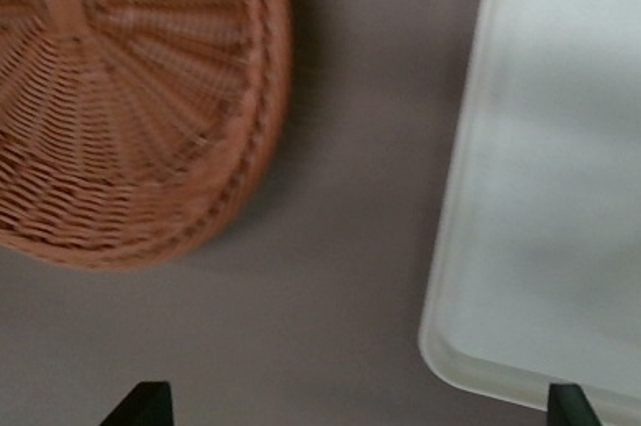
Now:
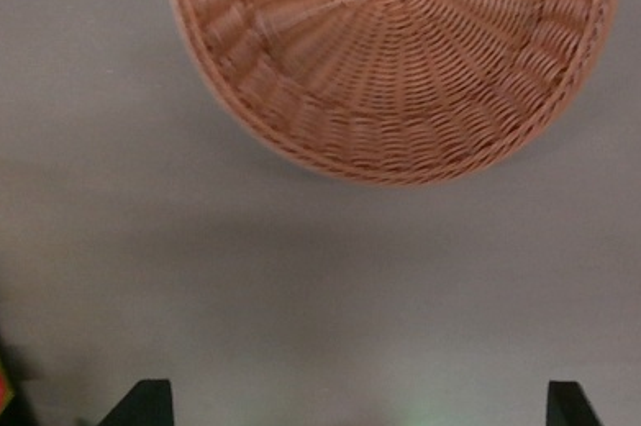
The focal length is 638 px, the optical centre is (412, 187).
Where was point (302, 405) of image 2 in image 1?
out of view
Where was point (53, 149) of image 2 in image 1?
out of view
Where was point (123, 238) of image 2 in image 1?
out of view
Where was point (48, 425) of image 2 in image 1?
out of view
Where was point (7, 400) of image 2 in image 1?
out of view
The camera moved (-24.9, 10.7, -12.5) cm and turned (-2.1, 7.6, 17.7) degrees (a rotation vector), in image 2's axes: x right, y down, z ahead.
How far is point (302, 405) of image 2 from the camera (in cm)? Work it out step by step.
Match in image 1: out of view, so can't triangulate
Depth by eye ≈ 64.2 cm
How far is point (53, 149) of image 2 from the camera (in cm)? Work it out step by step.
Match in image 1: out of view, so can't triangulate
Depth by eye ≈ 51.6 cm
